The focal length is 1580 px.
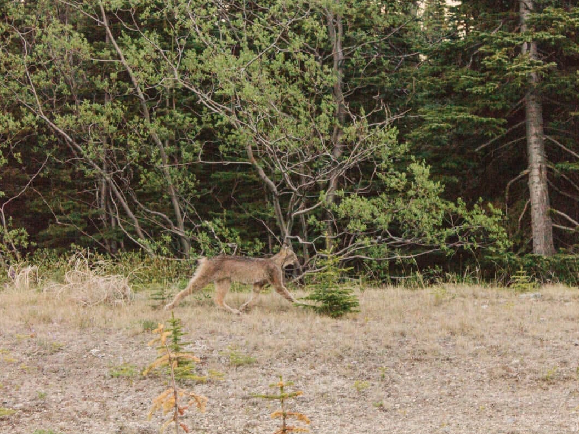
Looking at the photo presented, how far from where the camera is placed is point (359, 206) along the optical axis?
102ft

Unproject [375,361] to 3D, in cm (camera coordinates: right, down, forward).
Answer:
(97, 164, 1785)

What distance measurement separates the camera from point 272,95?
30.8 meters

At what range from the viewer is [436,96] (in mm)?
39026

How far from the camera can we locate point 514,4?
3755 centimetres

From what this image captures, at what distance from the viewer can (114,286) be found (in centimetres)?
2405

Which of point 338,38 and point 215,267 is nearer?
point 215,267

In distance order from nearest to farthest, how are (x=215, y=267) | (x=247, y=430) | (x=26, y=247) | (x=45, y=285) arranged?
(x=247, y=430) → (x=215, y=267) → (x=45, y=285) → (x=26, y=247)

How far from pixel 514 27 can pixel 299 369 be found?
68.9 feet

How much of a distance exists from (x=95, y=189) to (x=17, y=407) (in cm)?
3062

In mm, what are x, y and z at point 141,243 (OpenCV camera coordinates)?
(-3357, 602, 35718)

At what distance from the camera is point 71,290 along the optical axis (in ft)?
82.0

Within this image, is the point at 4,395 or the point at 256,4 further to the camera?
the point at 256,4

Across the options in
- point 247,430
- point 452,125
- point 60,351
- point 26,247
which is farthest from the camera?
point 26,247

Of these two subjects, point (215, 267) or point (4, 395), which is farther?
point (215, 267)

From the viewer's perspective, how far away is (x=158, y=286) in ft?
80.6

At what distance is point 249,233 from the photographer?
4462 centimetres

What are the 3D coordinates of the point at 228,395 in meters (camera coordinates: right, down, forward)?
(-0.61, 1.79, 15.78)

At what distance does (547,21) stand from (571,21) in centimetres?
136

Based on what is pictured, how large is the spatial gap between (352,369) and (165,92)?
941 inches

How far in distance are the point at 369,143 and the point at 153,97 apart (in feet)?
33.8

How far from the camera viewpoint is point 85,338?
19.6 m

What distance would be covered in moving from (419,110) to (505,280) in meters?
4.37
